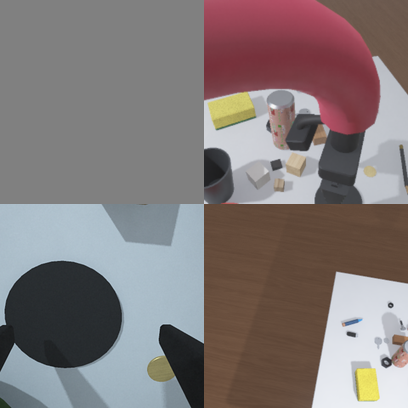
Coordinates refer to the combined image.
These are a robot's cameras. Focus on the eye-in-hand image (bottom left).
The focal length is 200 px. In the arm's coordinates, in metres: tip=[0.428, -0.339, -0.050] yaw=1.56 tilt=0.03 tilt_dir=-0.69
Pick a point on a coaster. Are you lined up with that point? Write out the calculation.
Coaster: at (63, 314)
Going straight down, the gripper lands at: (87, 313)
Offset right in the image: about -0.018 m
Offset up in the image: about -0.001 m
Image right, in the arm's axes = (cos(yaw), sin(yaw)) = (cos(1.56), sin(1.56)) = (0.011, 1.000)
Image up, in the arm's axes = (-sin(yaw), cos(yaw)) = (-1.000, 0.011)
Move = offset right * image right + offset up * image up = -0.018 * (0.011, 1.000) + (-0.001) * (-1.000, 0.011) = (0.001, -0.018) m
New position = tip + move = (0.428, -0.339) + (0.001, -0.018) = (0.429, -0.357) m
Distance to move = sqrt(0.001^2 + (-0.018)^2) = 0.018 m
Lined up (within 0.02 m)? 0.018 < 0.02, so yes
